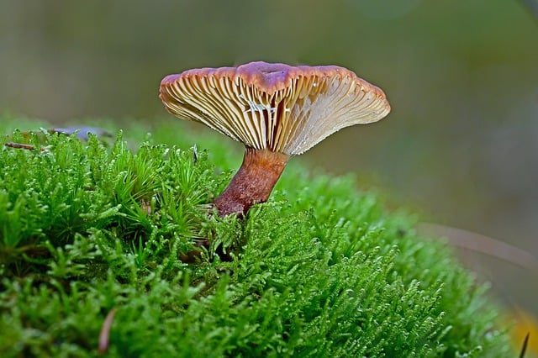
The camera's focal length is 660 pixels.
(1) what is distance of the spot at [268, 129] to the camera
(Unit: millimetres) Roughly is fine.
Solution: It's about 160mm away.
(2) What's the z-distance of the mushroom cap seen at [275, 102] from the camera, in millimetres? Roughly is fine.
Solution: Close to 150mm.
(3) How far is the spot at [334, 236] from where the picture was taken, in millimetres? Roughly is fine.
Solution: That's 160mm.
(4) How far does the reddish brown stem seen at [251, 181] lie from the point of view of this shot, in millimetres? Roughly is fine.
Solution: Approximately 161mm.
